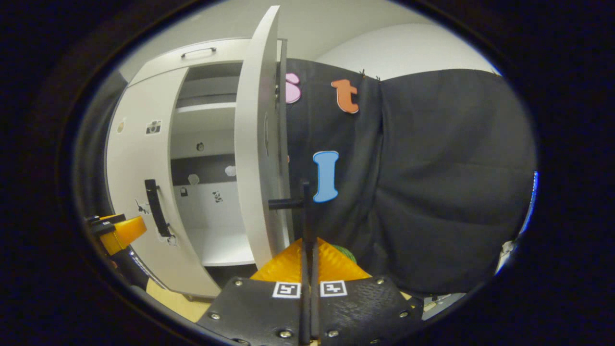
If you measured from the camera, would the spot at (328, 79) or the spot at (383, 249) be closer?

the spot at (328, 79)

What distance separates the spot at (417, 105) from the camera (cm)?

approximately 68.7 centimetres

Distance from the spot at (328, 79) to the spot at (417, 105) (cm)?

approximately 57.9 centimetres

Depth of the spot at (397, 274) from the viewer (cm)?

approximately 77.1 centimetres

From this vantage point, how far off is the spot at (315, 137) (cm)?

approximately 72.1 centimetres

Estimate how far from the lens the spot at (362, 73) is. In cm, please.

approximately 81.4 centimetres

